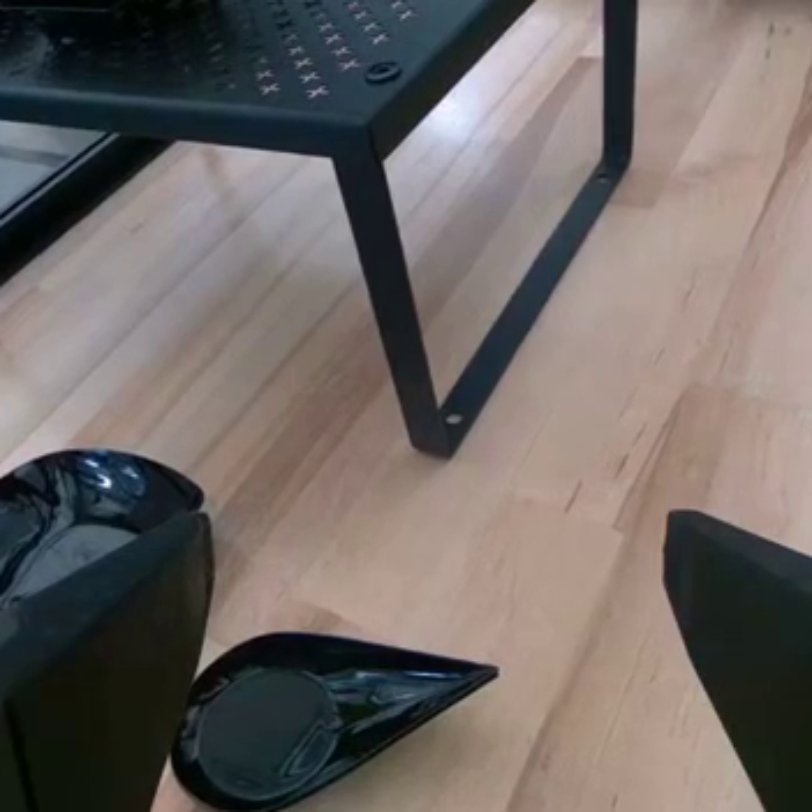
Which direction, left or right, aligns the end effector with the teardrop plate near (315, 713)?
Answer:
left
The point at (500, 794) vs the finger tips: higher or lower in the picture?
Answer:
lower
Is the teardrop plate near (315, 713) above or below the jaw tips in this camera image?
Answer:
below
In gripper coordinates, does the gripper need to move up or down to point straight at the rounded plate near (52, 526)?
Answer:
down
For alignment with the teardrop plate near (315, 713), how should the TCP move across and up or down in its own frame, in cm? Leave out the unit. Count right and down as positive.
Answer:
(-2.9, 10.0)
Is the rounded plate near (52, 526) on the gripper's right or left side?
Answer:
left
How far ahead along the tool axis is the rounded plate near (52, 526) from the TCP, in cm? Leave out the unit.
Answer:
14.8
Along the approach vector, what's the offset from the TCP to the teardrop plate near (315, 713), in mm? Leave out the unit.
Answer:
80
